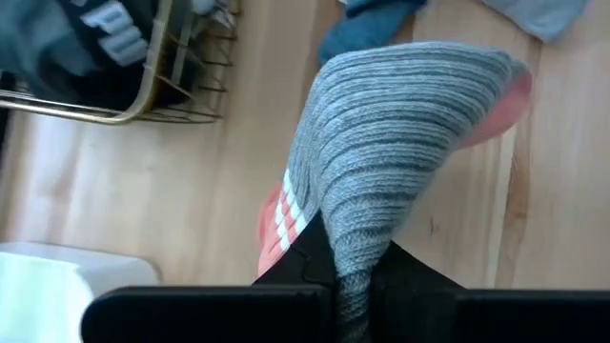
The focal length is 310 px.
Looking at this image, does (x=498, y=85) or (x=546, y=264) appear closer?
(x=498, y=85)

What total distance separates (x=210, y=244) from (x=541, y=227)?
274 millimetres

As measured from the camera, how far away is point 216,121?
0.956 ft

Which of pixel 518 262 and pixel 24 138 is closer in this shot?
pixel 518 262

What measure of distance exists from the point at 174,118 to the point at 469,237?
0.928 feet

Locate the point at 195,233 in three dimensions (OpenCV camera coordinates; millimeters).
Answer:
(-104, 56, 286)

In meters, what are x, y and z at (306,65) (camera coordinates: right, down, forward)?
(-0.001, -0.099, 0.279)

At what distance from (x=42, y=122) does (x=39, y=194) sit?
0.078 m

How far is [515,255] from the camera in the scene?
236 millimetres

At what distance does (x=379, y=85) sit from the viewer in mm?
85

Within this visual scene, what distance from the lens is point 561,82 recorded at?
23.9 centimetres

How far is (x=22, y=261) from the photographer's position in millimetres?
250

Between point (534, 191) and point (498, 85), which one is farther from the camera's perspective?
point (534, 191)

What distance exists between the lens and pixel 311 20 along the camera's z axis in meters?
0.282

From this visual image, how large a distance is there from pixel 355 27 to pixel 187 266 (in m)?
0.255

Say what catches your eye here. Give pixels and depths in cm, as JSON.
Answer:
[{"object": "grey ribbed sock", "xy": [391, 143], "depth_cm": 7.9}]

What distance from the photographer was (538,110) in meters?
0.241

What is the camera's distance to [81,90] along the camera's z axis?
22.5cm
